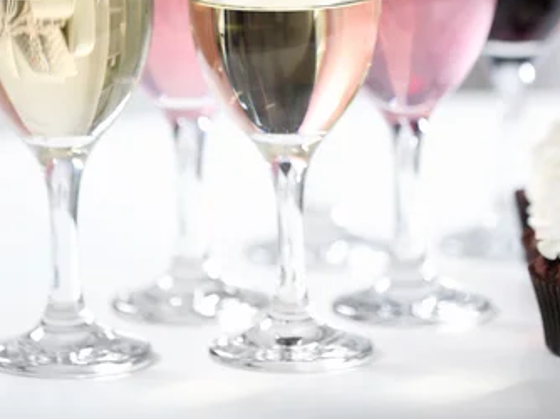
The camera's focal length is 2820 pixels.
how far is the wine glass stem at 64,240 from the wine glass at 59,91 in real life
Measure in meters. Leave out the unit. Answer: 0.064
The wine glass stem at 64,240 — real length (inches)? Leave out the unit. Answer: 2.6
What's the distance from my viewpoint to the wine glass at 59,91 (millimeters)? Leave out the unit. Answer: 1042
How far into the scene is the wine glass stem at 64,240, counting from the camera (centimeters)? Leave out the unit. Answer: 107.1
